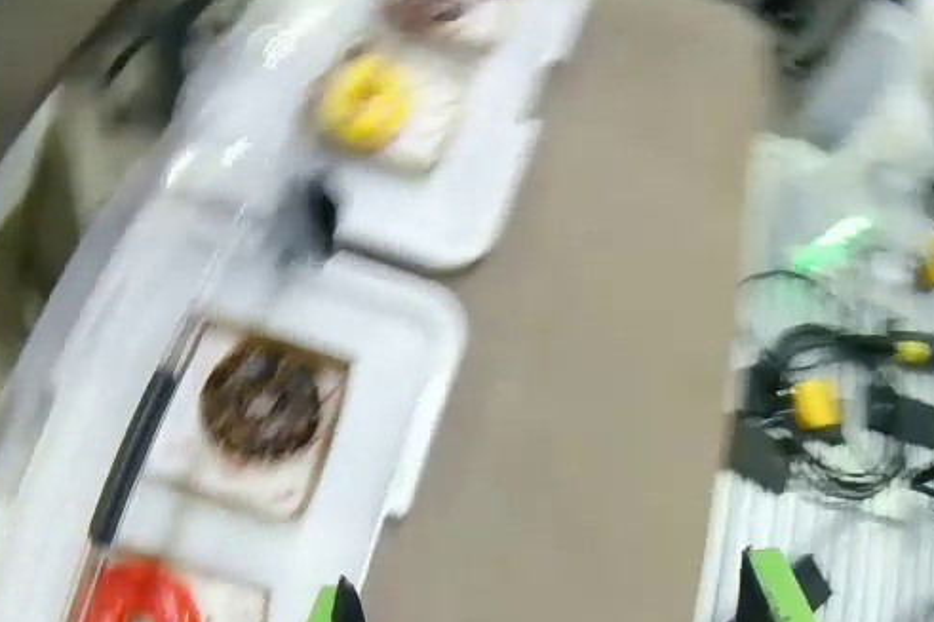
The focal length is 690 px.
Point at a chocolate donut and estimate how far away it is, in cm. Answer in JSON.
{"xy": [259, 404], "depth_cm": 49.0}
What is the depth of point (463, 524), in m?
0.520
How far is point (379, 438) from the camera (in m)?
0.523
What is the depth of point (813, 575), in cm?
69.6
